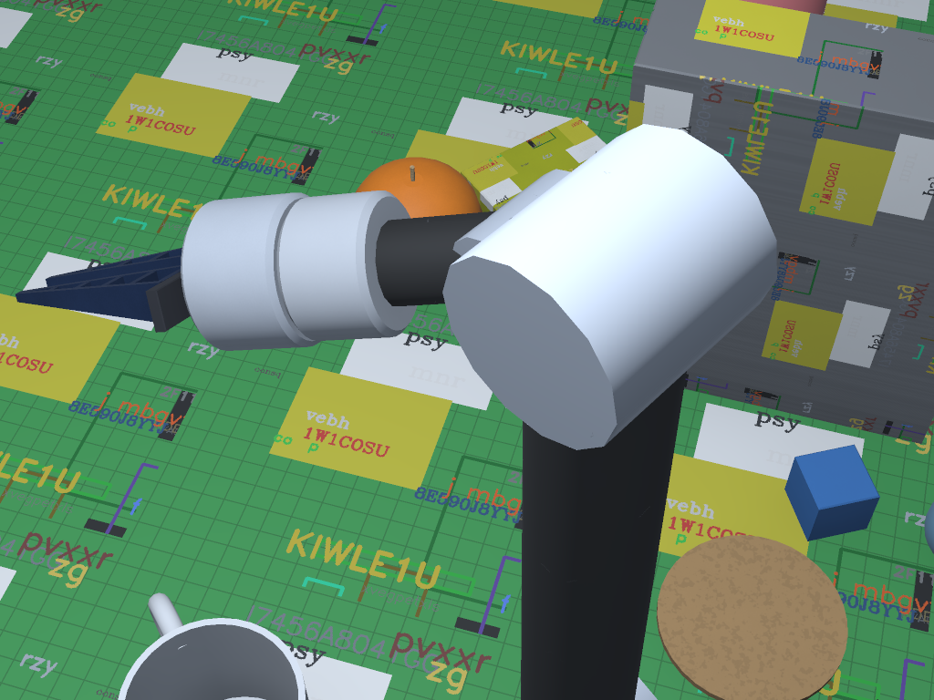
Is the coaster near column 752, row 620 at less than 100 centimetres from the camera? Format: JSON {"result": true}
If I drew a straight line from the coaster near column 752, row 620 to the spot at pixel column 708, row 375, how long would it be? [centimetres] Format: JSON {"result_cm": 14}
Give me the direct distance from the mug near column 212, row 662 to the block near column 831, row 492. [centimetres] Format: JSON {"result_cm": 32}
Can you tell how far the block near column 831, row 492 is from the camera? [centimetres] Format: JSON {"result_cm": 69}
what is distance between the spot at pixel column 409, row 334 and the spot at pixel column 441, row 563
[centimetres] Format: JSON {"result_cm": 15}
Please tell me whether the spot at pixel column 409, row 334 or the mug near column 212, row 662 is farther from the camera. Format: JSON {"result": "spot at pixel column 409, row 334"}
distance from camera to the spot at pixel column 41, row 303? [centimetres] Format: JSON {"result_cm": 69}
